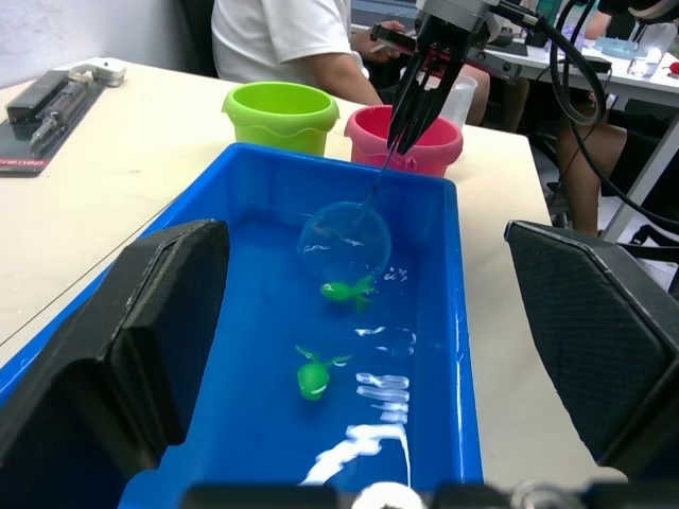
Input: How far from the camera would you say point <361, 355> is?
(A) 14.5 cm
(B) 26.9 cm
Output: (B) 26.9 cm
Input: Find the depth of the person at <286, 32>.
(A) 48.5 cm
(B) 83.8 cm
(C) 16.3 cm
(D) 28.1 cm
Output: (B) 83.8 cm
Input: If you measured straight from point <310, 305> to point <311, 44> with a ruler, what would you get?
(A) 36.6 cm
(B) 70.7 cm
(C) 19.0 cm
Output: (B) 70.7 cm
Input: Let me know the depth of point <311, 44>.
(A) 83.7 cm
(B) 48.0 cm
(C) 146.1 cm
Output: (A) 83.7 cm
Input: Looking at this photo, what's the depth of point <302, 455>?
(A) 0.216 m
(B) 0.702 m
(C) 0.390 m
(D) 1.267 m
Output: (A) 0.216 m
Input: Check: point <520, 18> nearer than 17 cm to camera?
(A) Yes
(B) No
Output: (B) No
